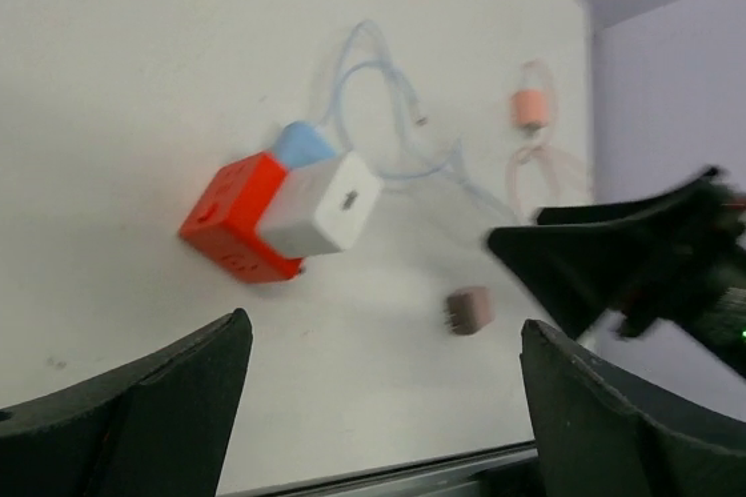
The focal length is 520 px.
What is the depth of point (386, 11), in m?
0.497
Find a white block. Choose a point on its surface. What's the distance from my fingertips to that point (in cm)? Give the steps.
Where the fingertips would meet: pixel (384, 328), depth ~ 14.9 cm
White block: pixel (317, 215), depth ~ 27.3 cm
Ahead = object depth - fingertip depth = 27.3 - 14.9 = 12.4 cm
Right of the fingertips ~ -4.0 cm
Down from the fingertips ~ -4.4 cm
Total distance = sqrt(ahead**2 + right**2 + down**2) = sqrt(12.4**2 + (-4.0)**2 + (-4.4)**2) = 13.8 cm
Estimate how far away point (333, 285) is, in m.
0.427
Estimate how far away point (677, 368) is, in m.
0.789
